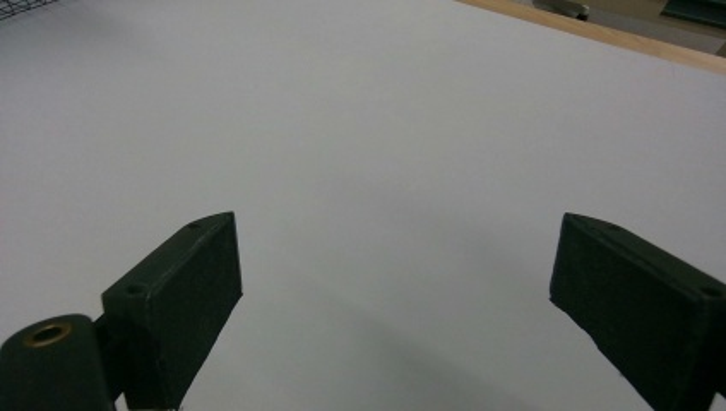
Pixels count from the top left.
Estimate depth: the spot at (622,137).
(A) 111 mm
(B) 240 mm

(B)

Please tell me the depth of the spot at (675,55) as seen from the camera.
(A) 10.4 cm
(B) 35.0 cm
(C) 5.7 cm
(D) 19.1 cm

(B)

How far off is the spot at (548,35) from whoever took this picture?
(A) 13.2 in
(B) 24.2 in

(A)

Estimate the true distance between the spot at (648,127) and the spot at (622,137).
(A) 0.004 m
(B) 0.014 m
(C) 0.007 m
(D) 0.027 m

(D)

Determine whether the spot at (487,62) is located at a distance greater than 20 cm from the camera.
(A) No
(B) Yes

(B)

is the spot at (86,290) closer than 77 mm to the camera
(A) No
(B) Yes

(A)

